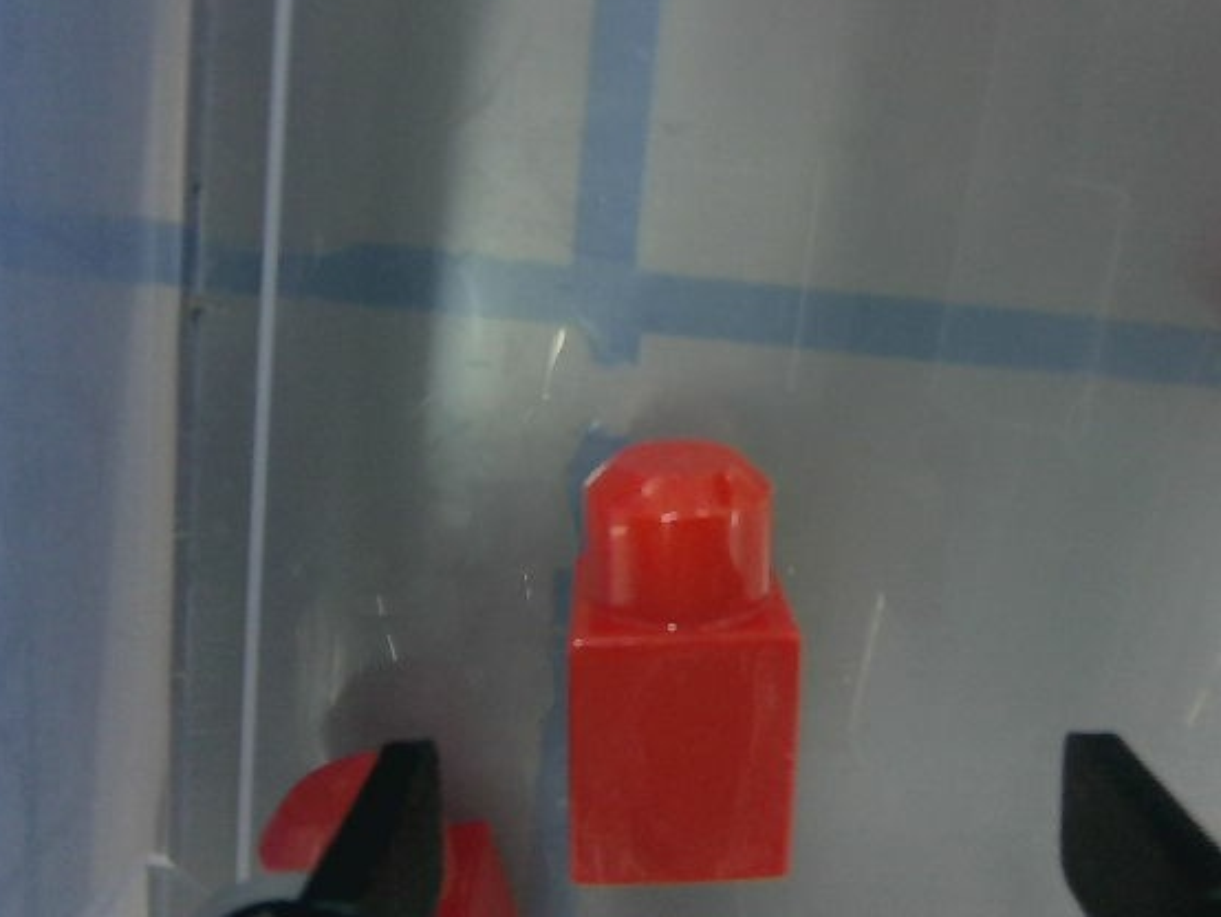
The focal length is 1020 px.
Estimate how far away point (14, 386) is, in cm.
13.3
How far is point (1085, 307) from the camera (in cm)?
16.3
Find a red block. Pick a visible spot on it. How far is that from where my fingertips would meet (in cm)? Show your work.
Where the fingertips would meet: at (744, 758), depth ≈ 16.0 cm
Red block: at (682, 743), depth ≈ 13.3 cm
Forward = object depth - fingertip depth = 13.3 - 16.0 = -2.7 cm
Right of the fingertips ≈ -1.0 cm
Down from the fingertips ≈ -1.2 cm
Total distance = √(forward² + right² + down²) = √((-2.7)² + (-1.0)² + (-1.2)²) = 3.1 cm
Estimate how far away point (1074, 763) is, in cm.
14.0
